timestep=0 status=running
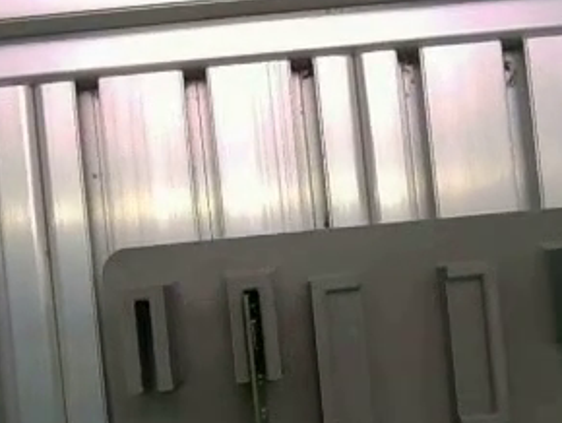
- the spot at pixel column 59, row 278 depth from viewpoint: 28.0 cm.
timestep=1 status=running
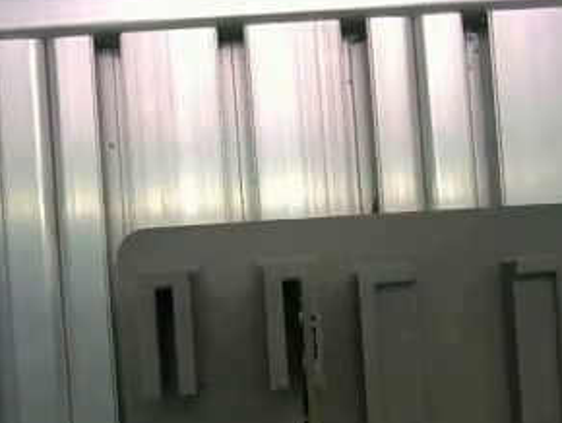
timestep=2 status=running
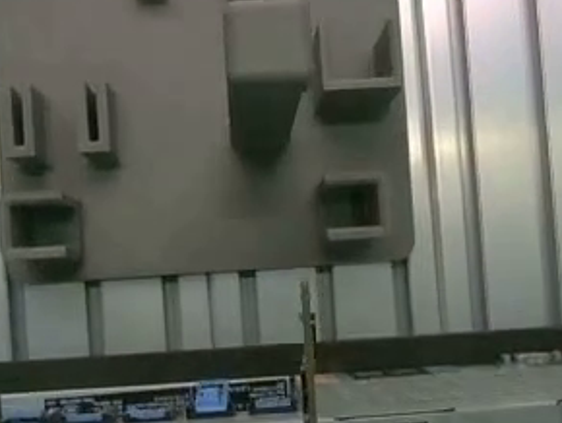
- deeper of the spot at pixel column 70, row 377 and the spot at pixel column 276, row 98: The spot at pixel column 70, row 377.
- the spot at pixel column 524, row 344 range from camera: 37.6 cm.
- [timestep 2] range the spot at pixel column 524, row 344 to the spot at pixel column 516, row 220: 6.8 cm.
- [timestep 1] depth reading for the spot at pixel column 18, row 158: 24.8 cm.
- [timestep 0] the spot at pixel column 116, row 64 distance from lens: 28.8 cm.
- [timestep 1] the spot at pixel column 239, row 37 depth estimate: 26.2 cm.
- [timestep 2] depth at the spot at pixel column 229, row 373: 37.5 cm.
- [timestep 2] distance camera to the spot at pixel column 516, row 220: 40.5 cm.
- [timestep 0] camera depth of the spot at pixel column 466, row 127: 29.2 cm.
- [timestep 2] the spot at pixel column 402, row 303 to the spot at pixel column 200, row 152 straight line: 12.9 cm.
